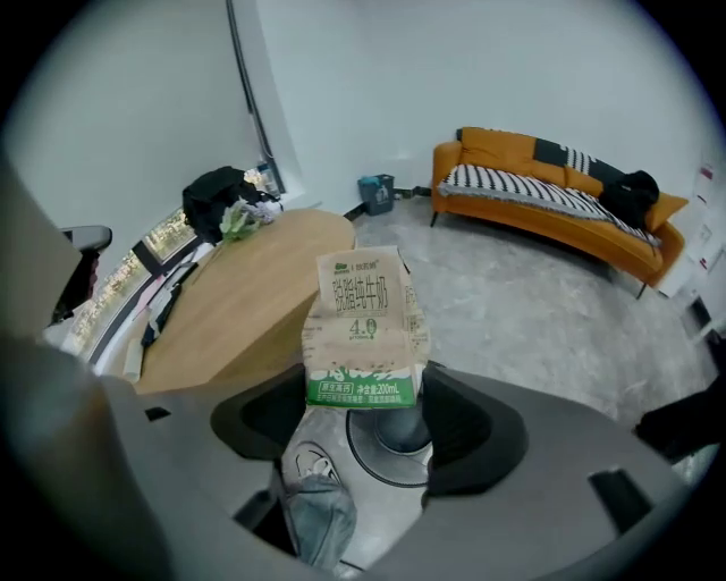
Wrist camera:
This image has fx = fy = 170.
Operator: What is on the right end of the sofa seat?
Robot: A black bundle that looks like fabric or a bag is on the right end of the sofa.
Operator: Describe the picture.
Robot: A gripper holds a beige and green milk carton in a room with a wooden table, a small bin and an orange sofa against a white wall.
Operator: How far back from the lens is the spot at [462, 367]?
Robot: 20.4 inches.
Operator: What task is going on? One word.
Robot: Grasping
